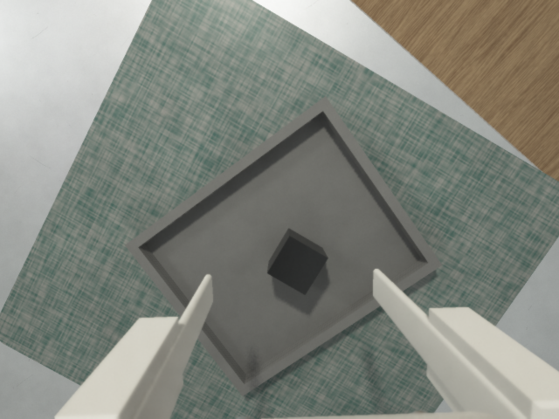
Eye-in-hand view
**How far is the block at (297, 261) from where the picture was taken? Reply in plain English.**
About 0.239 metres.

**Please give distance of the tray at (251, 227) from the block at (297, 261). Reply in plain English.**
Best guess: 0.054 metres.

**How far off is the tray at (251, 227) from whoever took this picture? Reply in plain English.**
Depth: 0.270 metres.

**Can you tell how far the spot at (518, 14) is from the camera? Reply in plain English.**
Its depth is about 1.093 metres.

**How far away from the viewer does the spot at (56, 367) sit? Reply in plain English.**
Approximately 0.290 metres.

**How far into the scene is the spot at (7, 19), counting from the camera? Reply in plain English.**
0.255 metres or so.

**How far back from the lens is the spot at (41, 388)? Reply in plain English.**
Around 0.293 metres.

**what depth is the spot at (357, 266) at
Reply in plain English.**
About 0.274 metres.

